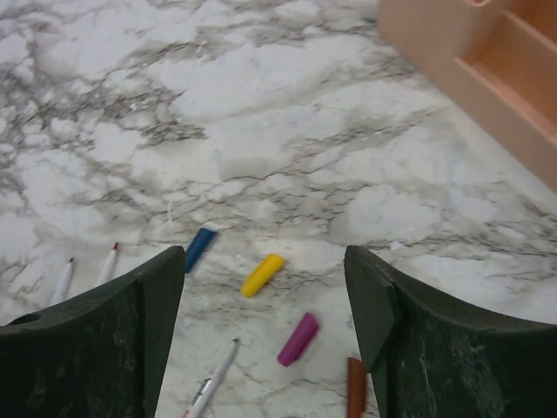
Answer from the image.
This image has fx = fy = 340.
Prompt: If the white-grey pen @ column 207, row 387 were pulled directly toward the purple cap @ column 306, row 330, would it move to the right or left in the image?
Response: Right

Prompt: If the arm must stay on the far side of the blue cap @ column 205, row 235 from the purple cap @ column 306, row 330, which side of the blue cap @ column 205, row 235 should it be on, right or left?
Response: Left

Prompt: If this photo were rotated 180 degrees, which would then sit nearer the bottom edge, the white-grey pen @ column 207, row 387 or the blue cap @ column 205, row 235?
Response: The blue cap

